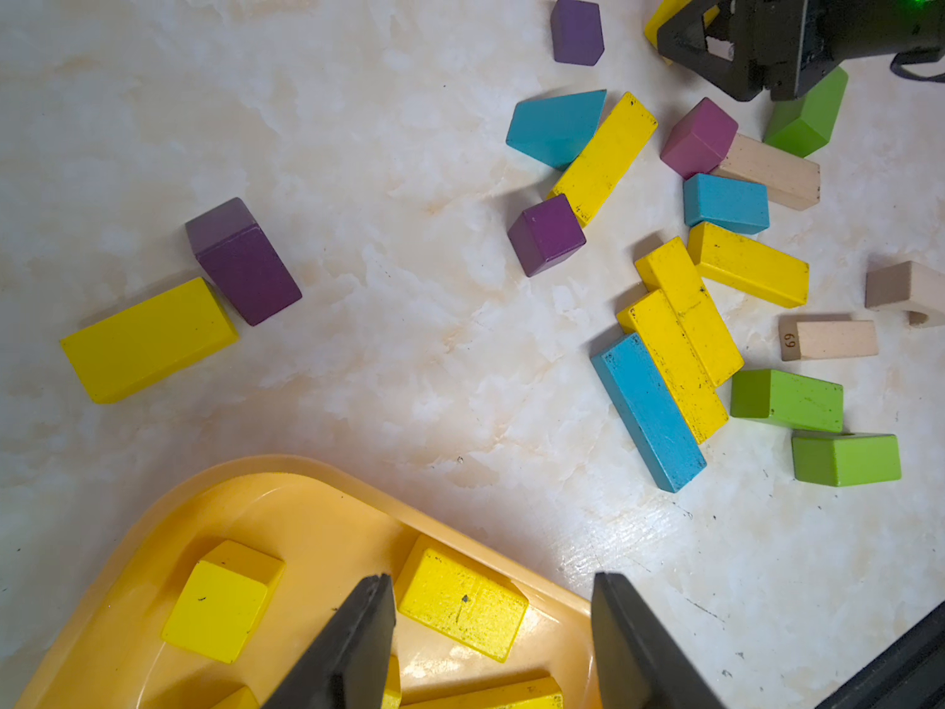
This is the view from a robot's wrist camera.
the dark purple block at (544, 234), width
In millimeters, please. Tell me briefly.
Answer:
38 mm wide.
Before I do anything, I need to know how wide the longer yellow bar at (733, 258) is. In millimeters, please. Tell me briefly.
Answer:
roughly 34 mm
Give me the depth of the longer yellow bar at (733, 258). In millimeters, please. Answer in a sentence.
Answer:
I'd say 284 mm.
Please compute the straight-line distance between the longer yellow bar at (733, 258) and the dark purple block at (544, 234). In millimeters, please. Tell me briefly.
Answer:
Around 144 mm, point to point.
